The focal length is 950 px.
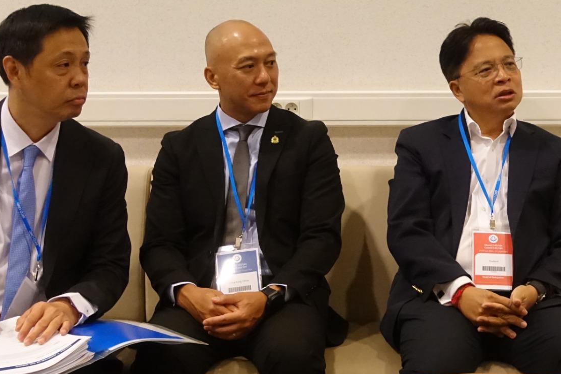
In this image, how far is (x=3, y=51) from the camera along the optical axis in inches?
107

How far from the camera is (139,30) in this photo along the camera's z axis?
3638 millimetres

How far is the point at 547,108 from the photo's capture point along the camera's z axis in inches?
134

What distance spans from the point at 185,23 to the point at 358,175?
0.91m

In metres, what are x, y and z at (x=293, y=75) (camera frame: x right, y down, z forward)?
(0.05, -0.42, 3.58)

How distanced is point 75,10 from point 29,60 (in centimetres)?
108

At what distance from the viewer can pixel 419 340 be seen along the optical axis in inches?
105

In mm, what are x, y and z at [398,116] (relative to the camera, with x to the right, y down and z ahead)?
(433, -256, 3474)

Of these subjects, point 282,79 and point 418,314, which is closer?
point 418,314

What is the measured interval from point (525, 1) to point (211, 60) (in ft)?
4.01

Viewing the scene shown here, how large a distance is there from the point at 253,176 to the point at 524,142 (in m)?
0.86

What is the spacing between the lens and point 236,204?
9.97 ft

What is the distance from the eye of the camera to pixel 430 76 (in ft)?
11.5

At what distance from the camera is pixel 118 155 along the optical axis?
2.90 meters

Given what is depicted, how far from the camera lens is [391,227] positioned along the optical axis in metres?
2.97

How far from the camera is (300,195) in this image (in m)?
3.05

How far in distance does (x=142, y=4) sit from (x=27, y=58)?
1026mm

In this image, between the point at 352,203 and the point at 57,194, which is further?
the point at 352,203

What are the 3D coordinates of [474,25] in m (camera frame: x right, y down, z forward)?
(0.63, -0.52, 3.01)

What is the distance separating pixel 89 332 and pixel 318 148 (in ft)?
3.00

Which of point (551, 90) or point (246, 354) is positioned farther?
point (551, 90)
